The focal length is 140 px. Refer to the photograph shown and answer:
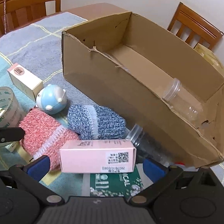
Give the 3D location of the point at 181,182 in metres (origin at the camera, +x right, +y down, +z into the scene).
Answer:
(0.047, 0.045, 0.078)

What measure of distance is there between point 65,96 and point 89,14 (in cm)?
43.8

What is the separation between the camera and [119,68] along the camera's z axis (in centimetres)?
16.3

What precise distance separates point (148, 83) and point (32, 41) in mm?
321

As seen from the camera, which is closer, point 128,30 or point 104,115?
point 104,115

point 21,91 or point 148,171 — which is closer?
point 148,171

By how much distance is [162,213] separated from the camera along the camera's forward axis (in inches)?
1.71

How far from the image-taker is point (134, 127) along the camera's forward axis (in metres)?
0.194

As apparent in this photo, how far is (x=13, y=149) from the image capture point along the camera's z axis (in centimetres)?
17.6

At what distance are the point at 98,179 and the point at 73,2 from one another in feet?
6.063

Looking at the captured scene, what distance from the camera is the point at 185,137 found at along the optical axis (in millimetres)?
163

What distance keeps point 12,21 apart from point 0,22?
0.247ft

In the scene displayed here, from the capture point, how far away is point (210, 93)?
304 millimetres

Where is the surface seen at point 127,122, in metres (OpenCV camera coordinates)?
(0.023, 0.017, 0.225)

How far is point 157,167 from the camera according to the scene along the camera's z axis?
102 mm

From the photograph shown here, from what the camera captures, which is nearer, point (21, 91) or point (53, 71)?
point (21, 91)

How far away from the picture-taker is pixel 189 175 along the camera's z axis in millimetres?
78
